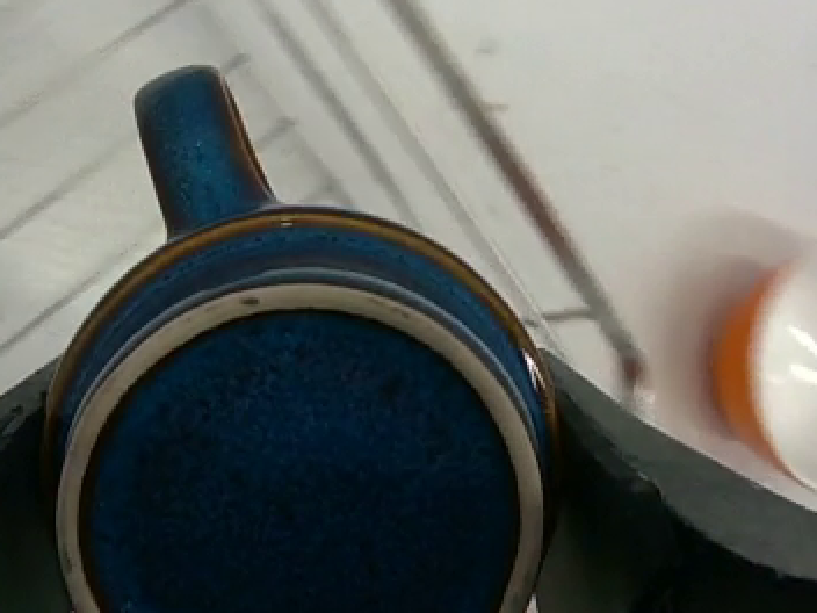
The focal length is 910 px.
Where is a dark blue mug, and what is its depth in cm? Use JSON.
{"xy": [302, 430], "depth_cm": 9.5}
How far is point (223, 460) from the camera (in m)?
0.10
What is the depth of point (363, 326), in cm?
9.4
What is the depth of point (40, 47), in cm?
33.5
